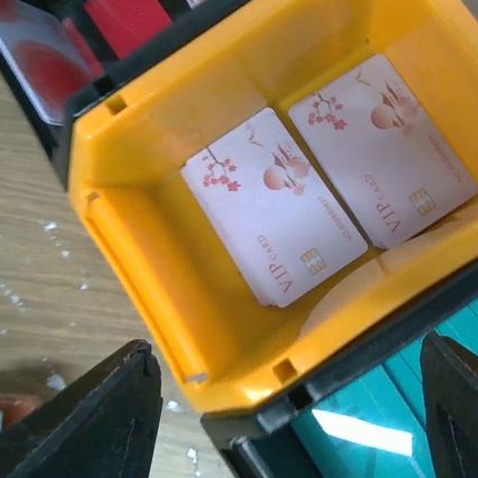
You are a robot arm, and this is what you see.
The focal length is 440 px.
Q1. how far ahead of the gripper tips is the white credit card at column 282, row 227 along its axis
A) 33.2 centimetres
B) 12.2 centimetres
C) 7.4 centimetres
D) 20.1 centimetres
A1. B

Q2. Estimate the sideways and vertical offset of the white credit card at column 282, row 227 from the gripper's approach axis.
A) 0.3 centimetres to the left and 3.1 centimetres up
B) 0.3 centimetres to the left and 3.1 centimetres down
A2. B

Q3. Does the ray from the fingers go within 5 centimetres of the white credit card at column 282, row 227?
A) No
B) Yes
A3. B

